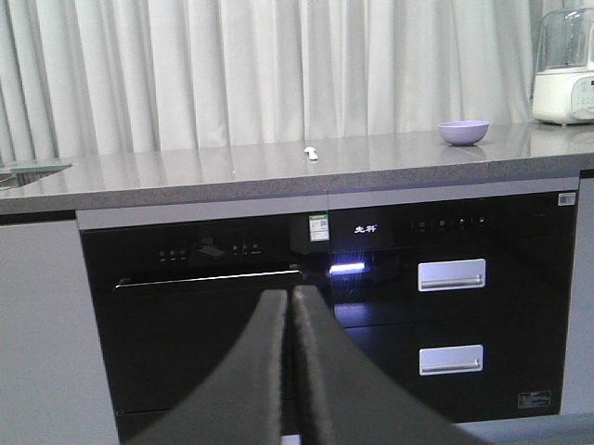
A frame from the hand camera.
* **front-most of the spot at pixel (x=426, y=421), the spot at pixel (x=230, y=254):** the spot at pixel (x=426, y=421)
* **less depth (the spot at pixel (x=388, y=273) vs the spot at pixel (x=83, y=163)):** the spot at pixel (x=388, y=273)
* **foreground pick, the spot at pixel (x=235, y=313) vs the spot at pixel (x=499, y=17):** the spot at pixel (x=235, y=313)
